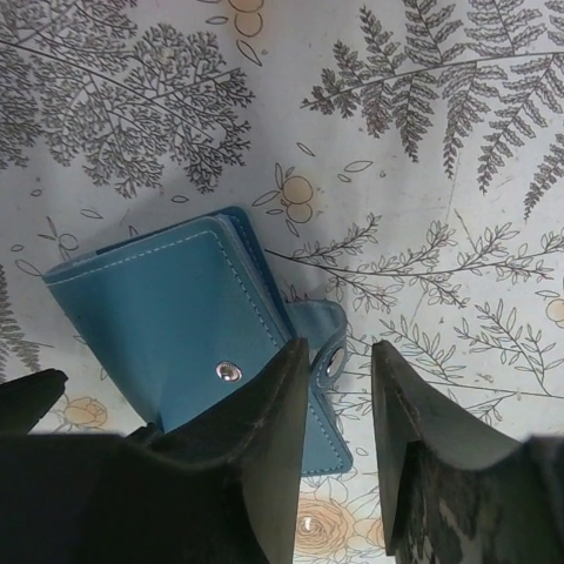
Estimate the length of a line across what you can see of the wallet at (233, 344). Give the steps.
Physical size ≈ 7.3 cm
Edges: (138, 413), (294, 302)
Size in pixels = √((294 - 138)² + (413 - 302)²) = 191 px
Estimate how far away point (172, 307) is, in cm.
15.8
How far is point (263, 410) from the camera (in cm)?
9.0
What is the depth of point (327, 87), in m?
0.158
